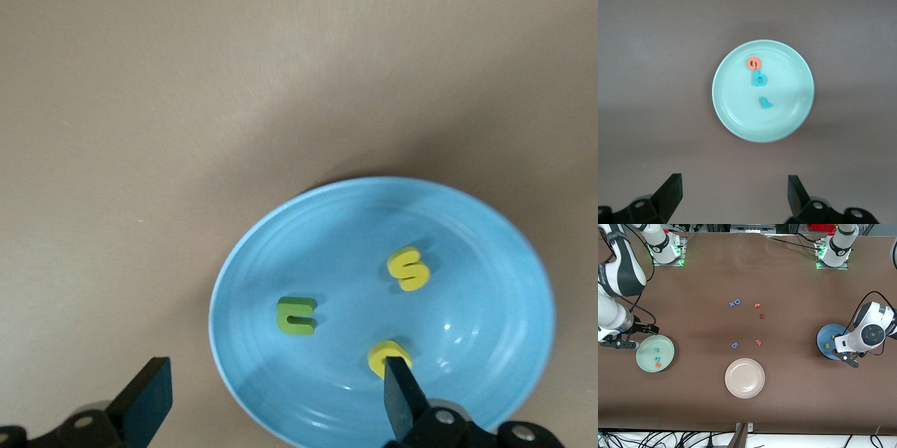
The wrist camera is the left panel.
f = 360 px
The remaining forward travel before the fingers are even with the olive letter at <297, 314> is 6.8 centimeters.
